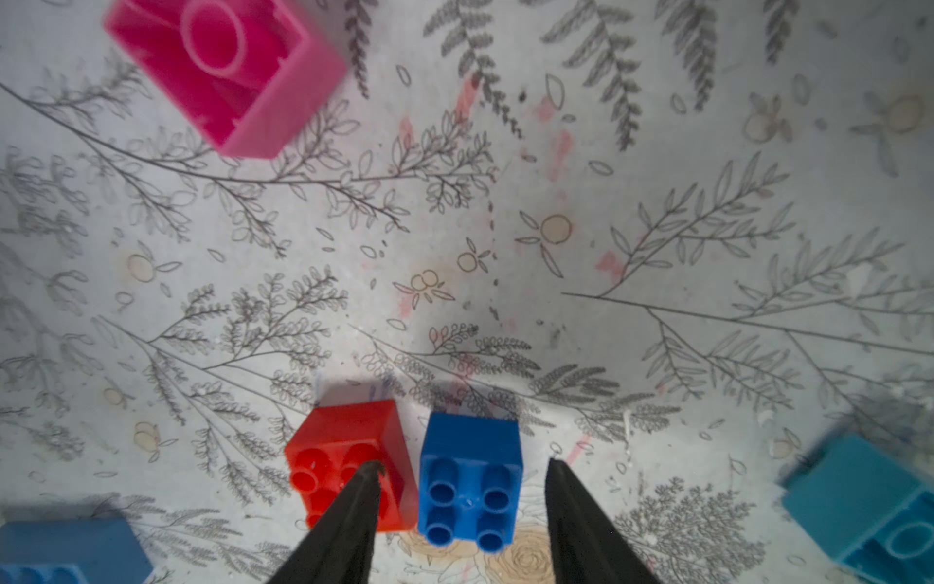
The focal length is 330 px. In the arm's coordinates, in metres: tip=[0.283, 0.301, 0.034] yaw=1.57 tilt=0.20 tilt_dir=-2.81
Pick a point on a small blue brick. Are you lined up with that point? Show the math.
Small blue brick: at (470, 484)
Where the gripper would land: (465, 466)
Error right in the image ≈ 0.002 m
Error up in the image ≈ -0.007 m
Image right, in the arm's axes = (cos(yaw), sin(yaw)) = (cos(1.57), sin(1.57)) = (0.001, 1.000)
Image up, in the arm's axes = (-sin(yaw), cos(yaw)) = (-1.000, 0.001)
Move = error right · image right + error up · image up = 0.002 · (0.001, 1.000) + (-0.007) · (-1.000, 0.001) = (0.007, 0.002) m
Target = tip + move = (0.283, 0.301) + (0.007, 0.002) = (0.290, 0.303) m
Distance to move = √(0.007² + 0.002²) = 0.007 m
Lined up (within 0.02 m)? 0.007 < 0.02, so yes
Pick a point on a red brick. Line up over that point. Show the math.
Red brick: at (348, 434)
Where the gripper would land: (465, 466)
Error right in the image ≈ -0.037 m
Error up in the image ≈ 0.006 m
Image right, in the arm's axes = (cos(yaw), sin(yaw)) = (cos(1.57), sin(1.57)) = (0.001, 1.000)
Image up, in the arm's axes = (-sin(yaw), cos(yaw)) = (-1.000, 0.001)
Move = error right · image right + error up · image up = -0.037 · (0.001, 1.000) + 0.006 · (-1.000, 0.001) = (-0.006, -0.037) m
Target = tip + move = (0.283, 0.301) + (-0.006, -0.037) = (0.277, 0.264) m
Distance to move = √((-0.006)² + (-0.037)²) = 0.037 m
Lined up before moving (within 0.02 m)? 0.037 ≥ 0.02, so no
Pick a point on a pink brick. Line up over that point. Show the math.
Pink brick: at (222, 66)
Where the gripper would land: (465, 466)
Error right in the image ≈ -0.053 m
Error up in the image ≈ 0.099 m
Image right, in the arm's axes = (cos(yaw), sin(yaw)) = (cos(1.57), sin(1.57)) = (0.001, 1.000)
Image up, in the arm's axes = (-sin(yaw), cos(yaw)) = (-1.000, 0.001)
Move = error right · image right + error up · image up = -0.053 · (0.001, 1.000) + 0.099 · (-1.000, 0.001) = (-0.099, -0.053) m
Target = tip + move = (0.283, 0.301) + (-0.099, -0.053) = (0.184, 0.248) m
Distance to move = √((-0.099)² + (-0.053)²) = 0.112 m
Lined up before moving (within 0.02 m)? 0.112 ≥ 0.02, so no
